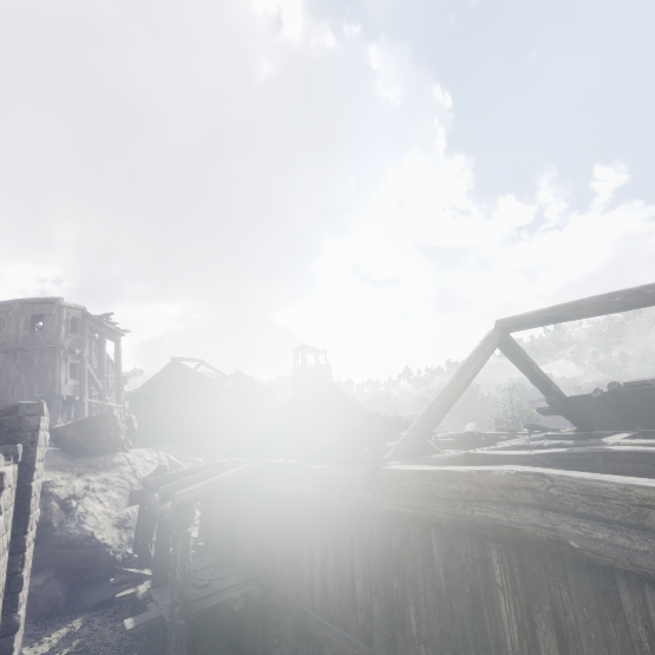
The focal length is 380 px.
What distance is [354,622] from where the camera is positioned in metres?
6.58

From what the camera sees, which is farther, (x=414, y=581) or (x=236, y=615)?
(x=236, y=615)

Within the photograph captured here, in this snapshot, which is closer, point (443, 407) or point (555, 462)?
point (555, 462)

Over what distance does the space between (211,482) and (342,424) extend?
354 inches

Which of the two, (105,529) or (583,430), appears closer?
(583,430)

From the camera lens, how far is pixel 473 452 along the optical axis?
789 centimetres

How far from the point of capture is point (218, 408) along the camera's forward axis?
35604mm

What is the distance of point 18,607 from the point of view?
25.0ft

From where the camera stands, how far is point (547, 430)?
512 inches

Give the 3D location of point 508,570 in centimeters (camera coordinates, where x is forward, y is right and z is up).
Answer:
(435, 216, -292)

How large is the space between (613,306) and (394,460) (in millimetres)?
5526

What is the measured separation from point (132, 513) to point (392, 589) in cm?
1403

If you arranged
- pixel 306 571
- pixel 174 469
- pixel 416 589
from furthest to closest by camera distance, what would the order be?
pixel 174 469 > pixel 306 571 > pixel 416 589

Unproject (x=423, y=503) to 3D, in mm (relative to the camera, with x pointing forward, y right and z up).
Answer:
(5605, 1455, -2700)

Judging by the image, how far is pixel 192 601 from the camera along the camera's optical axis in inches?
358

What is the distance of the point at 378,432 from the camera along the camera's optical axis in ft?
26.8

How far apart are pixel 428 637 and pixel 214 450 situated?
28978 millimetres

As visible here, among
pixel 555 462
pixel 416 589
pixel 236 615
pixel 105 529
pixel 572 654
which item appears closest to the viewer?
pixel 572 654

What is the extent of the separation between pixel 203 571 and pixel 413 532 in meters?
8.30

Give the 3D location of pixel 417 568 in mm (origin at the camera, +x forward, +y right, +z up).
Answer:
(5592, 1371, -3700)

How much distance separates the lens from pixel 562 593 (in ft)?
13.0

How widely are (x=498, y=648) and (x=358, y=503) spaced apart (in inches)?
115

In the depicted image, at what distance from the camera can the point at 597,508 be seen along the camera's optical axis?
3.76m
